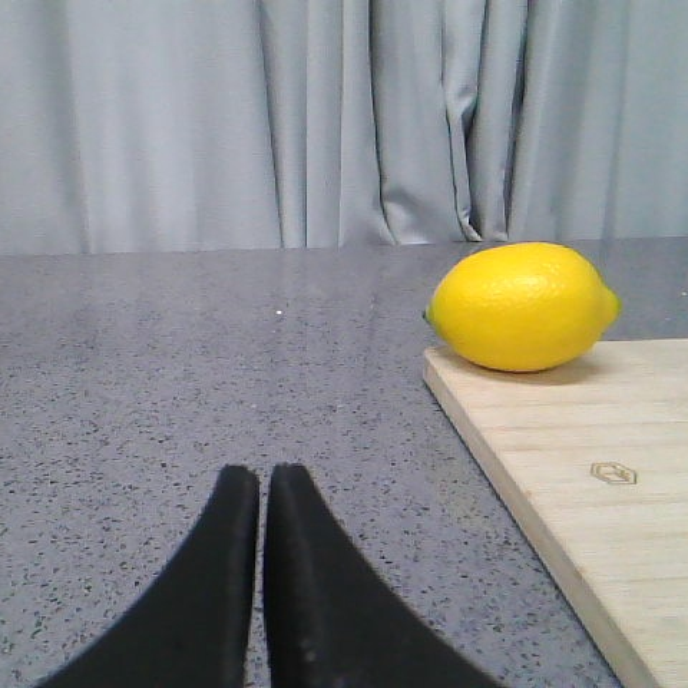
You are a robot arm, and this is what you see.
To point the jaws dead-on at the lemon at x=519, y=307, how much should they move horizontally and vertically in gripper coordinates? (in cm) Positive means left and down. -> [-13, 5]
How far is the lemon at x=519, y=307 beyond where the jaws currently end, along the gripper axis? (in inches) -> 9
